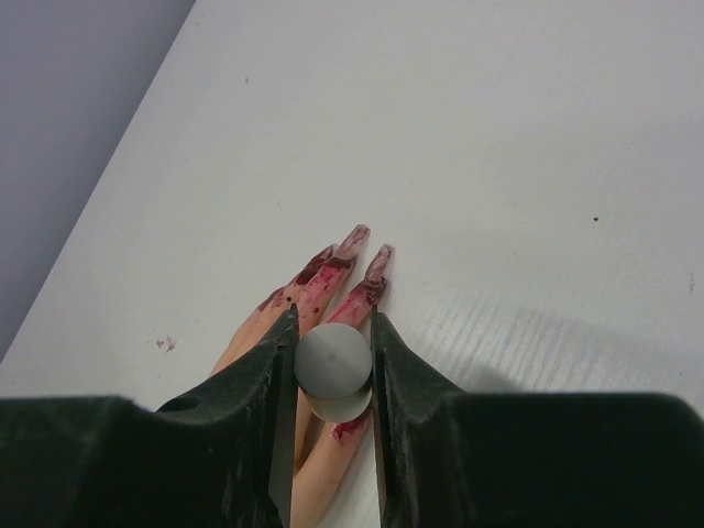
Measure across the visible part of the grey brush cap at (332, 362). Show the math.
Real size: about 3.1 cm
Edges: (332, 322), (332, 421)
Size in the image = 421 - 322 = 99 px
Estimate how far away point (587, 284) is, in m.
0.163
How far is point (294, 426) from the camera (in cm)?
11.8
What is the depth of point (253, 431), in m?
0.070
